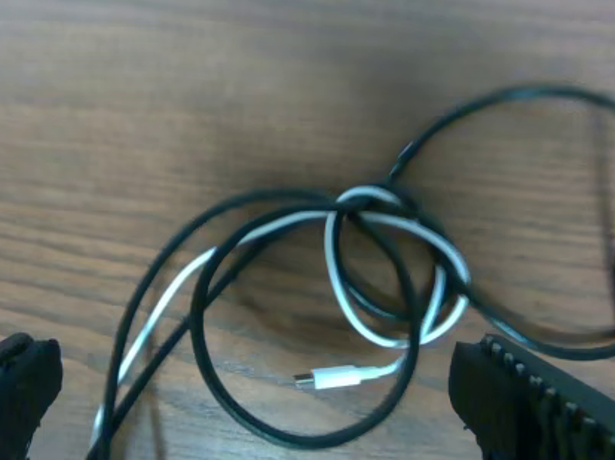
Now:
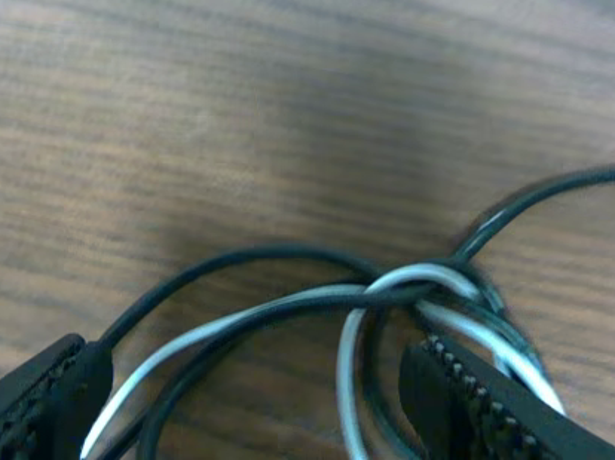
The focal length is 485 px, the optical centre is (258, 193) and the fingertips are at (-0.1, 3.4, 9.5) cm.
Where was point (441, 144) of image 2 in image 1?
[398, 88]
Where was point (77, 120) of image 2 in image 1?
[145, 99]
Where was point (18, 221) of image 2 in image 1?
[116, 168]
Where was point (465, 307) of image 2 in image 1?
[392, 210]
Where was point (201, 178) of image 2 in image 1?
[231, 128]
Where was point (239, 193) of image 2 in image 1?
[257, 135]
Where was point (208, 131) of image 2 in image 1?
[233, 96]
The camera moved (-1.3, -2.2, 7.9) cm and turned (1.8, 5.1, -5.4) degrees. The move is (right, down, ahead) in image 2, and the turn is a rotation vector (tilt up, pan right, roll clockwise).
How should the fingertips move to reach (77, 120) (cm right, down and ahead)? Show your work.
In image 1: (145, 99)
Lens distortion: small
Without the rotation = (145, 99) rotated by (-1.8, -5.1, 5.4) degrees = (108, 100)
Disparity in x = 108 - 77 = 31 px
Pixels from centre = 108 - 258 = -150 px
Depth = (focal length * move right - pixels from centre * move ahead) / disparity = (485 * (-1.3) - (-150) * 7.9) / 31 = (-630.5 - (-1185)) / 31 = 554.5 / 31 = 17.9 cm
Right of the camera = (x - centre x) * depth / focal length = (77 - 258) * 17.9 / 485 = -6.7 cm
Down from the camera = (y - centre y) * depth / focal length = (120 - 193) * 17.9 / 485 = -2.7 cm
Offset = (right, down, depth) - fingertips = (-6.7, -2.7, 17.9) - (-0.1, 3.4, 9.5) = (-6.6, -6.1, 8.4) cm
Between the fingers? no
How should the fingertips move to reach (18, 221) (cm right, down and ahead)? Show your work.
In image 1: (116, 168)
Lens distortion: small
Without the rotation = (116, 168) rotated by (-1.8, -5.1, 5.4) degrees = (70, 167)
Disparity in y = 167 - 221 = -54 px
Pixels from centre = 167 - 193 = -26 px
Depth = (focal length * move down - pixels from centre * move ahead) / disparity = (485 * (-2.2) - (-26) * 7.9) / (-54) = (-1067 - (-205.4)) / (-54) = -861.6 / (-54) = 16.0 cm
Right of the camera = (x - centre x) * depth / focal length = (18 - 258) * 16.0 / 485 = -7.9 cm
Down from the camera = (y - centre y) * depth / focal length = (221 - 193) * 16.0 / 485 = 0.9 cm
Offset = (right, down, depth) - fingertips = (-7.9, 0.9, 16.0) - (-0.1, 3.4, 9.5) = (-7.8, -2.5, 6.5) cm
Between the fingers? no
